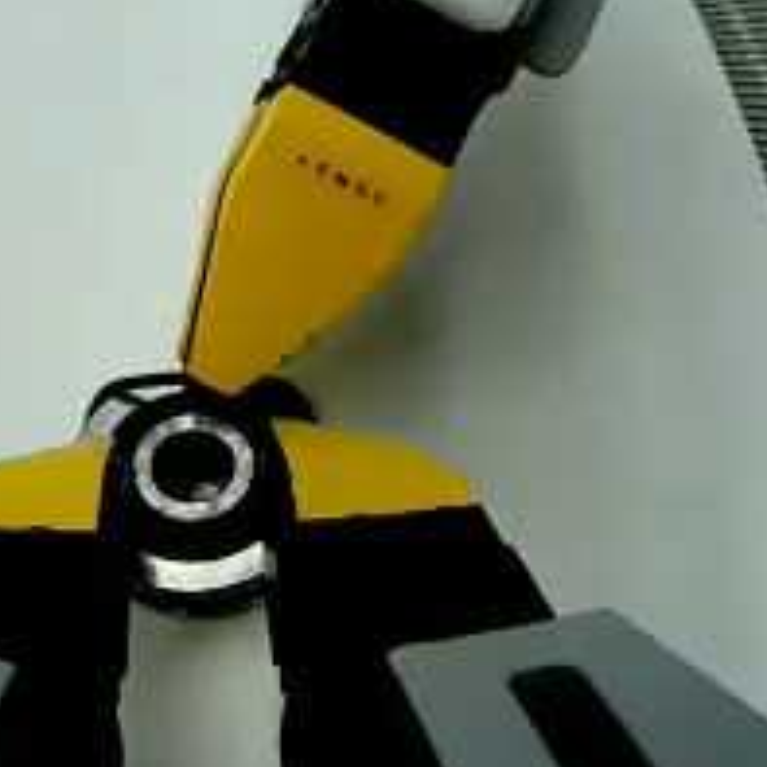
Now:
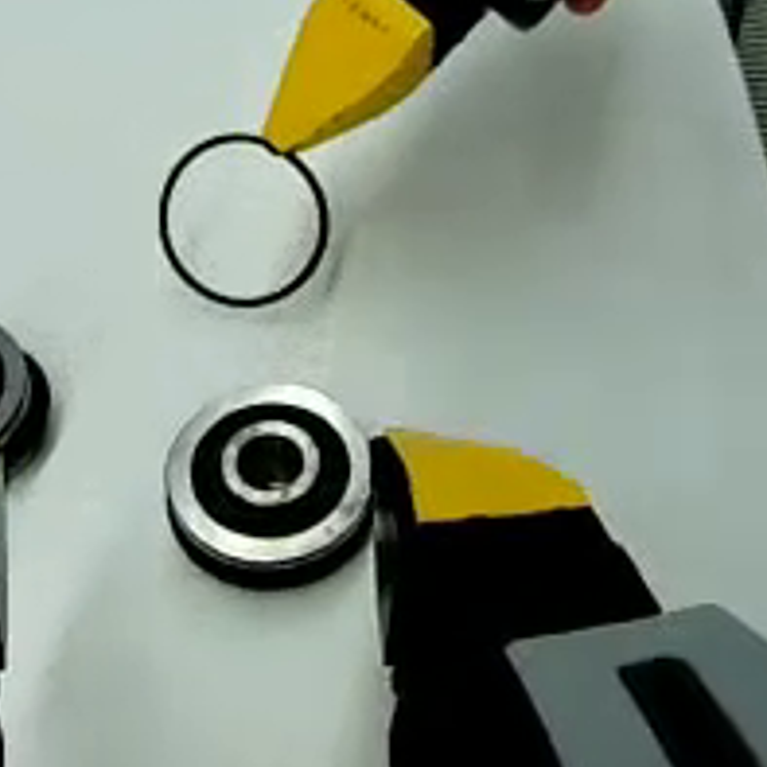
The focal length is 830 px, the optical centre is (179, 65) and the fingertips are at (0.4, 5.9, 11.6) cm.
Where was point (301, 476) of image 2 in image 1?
[230, 488]
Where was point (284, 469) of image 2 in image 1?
[210, 479]
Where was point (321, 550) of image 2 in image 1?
[257, 570]
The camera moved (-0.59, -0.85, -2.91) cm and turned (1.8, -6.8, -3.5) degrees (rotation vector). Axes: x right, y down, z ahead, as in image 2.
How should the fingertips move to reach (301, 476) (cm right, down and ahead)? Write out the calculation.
Same point in image 1: (230, 488)
Lens distortion: too large to triangulate
Estimated depth ≈ 14.5 cm
Right of the camera ≈ 2.4 cm
Down from the camera ≈ 7.9 cm
Offset = (right, down, depth) − fingertips = (2.4, 7.9, 14.5) − (0.4, 5.9, 11.6) = (2.0, 2.0, 2.9) cm
Between the fingers? no
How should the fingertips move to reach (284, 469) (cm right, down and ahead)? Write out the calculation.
Same point in image 1: (210, 479)
Lens distortion: too large to triangulate
Estimated depth ≈ 14.8 cm
Right of the camera ≈ 2.1 cm
Down from the camera ≈ 7.9 cm
Offset = (right, down, depth) − fingertips = (2.1, 7.9, 14.8) − (0.4, 5.9, 11.6) = (1.7, 2.0, 3.2) cm
Between the fingers? no
